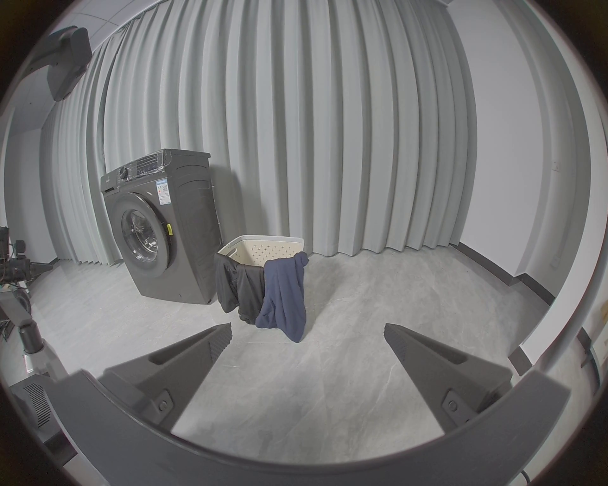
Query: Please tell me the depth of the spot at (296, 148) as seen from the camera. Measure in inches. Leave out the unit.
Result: 38.4
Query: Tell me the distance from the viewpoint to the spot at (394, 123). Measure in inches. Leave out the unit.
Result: 35.7
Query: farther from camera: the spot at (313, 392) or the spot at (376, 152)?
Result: spot at (376, 152)
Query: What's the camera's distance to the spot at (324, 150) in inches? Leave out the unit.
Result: 39.7
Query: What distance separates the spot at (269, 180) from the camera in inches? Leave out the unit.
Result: 41.8
